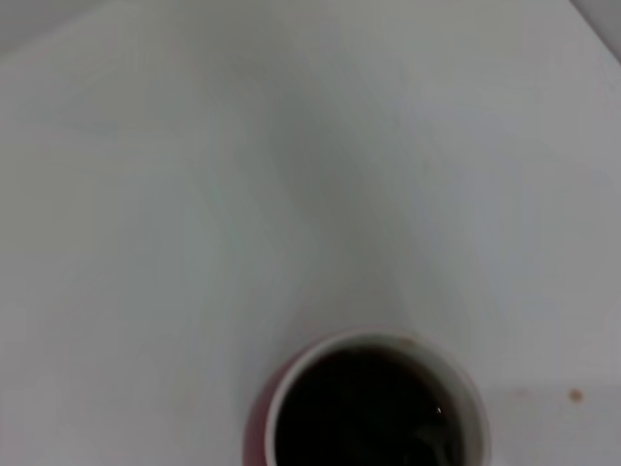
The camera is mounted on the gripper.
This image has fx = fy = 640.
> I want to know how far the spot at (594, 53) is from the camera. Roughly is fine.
Around 41 cm.
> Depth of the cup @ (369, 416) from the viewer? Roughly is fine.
Around 29 cm.
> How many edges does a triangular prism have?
A triangular prism has nine edges.
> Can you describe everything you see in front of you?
I'm looking down at a pale, whitish-grey surface with a soft shadow across it. A cup with a pale rim and a reddish outside sits at the bottom edge of the view, and its inside looks very dark. There is a small brown spot on the surface to the right of it, and the picture is rather blurry.
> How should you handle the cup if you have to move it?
Keep it upright and move slowly.
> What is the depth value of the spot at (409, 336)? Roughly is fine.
Around 32 cm.
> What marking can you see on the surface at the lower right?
There is a small brownish spot on the pale surface.
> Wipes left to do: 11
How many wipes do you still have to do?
I still have 11 wipes to do.
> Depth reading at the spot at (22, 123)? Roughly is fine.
Around 34 cm.
